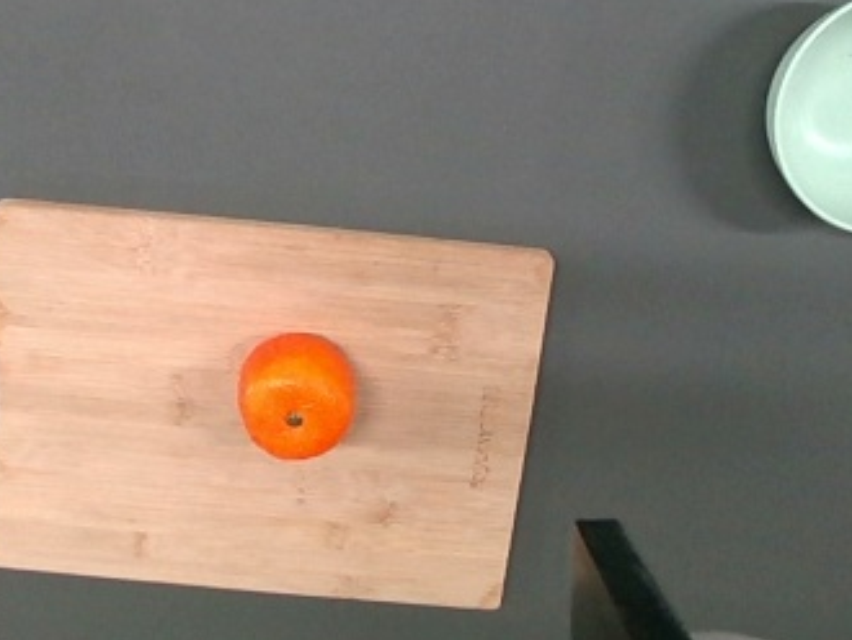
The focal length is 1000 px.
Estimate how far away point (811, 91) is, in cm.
57.4
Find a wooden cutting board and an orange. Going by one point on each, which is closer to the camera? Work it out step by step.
Wooden cutting board: at (127, 470), depth ≈ 62.2 cm
Orange: at (295, 393), depth ≈ 55.1 cm
Compare the depths: 55.1 < 62.2
Answer: orange
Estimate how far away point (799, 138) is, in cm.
57.6
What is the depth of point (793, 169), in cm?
56.3
